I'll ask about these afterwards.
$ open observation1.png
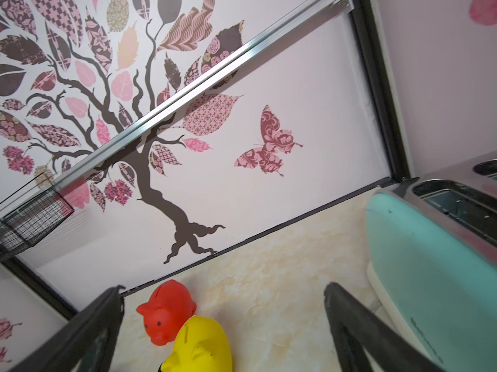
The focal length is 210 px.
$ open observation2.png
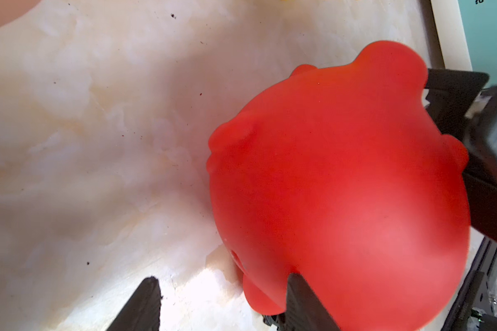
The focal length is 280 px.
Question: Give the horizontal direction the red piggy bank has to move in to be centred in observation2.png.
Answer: left

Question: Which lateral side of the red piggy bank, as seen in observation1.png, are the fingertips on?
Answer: right

